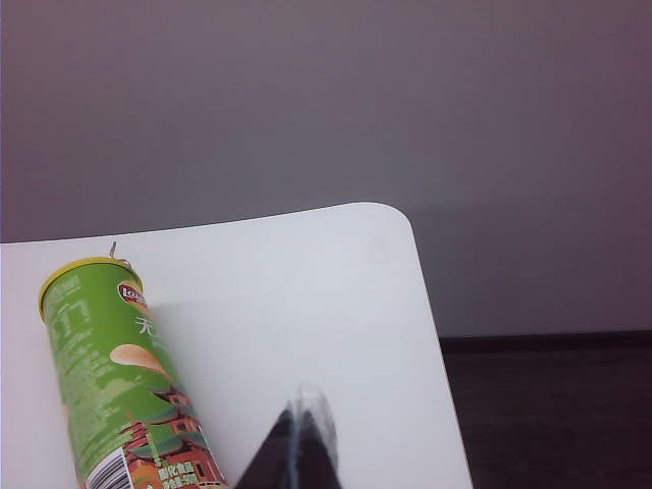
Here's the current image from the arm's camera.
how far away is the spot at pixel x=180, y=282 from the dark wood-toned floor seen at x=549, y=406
38.5 inches

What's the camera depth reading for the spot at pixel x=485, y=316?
42.8 inches

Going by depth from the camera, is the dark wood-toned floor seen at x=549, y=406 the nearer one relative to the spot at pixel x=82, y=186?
no

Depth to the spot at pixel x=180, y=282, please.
16.4 inches

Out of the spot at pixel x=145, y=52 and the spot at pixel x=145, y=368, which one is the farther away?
the spot at pixel x=145, y=52

